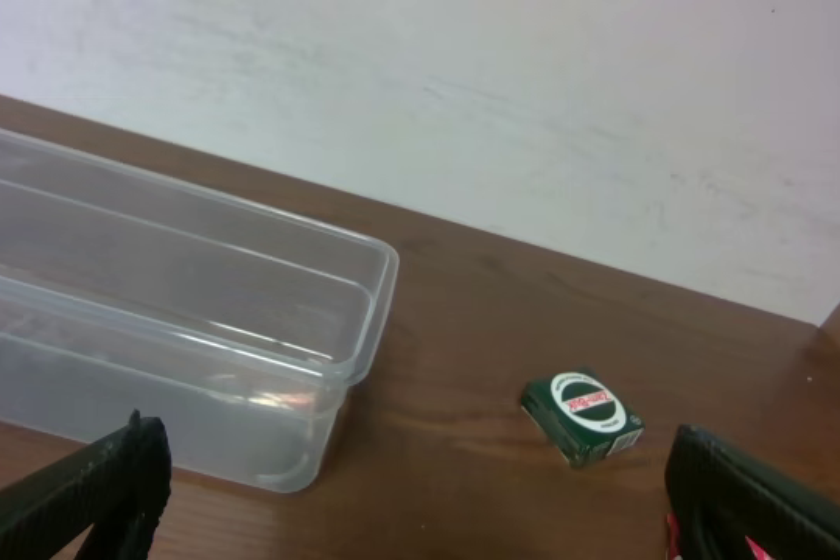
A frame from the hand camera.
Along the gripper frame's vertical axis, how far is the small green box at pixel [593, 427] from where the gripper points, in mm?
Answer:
159 millimetres down
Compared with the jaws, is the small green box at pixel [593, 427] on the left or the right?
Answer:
right
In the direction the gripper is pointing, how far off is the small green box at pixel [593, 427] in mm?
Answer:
193 millimetres
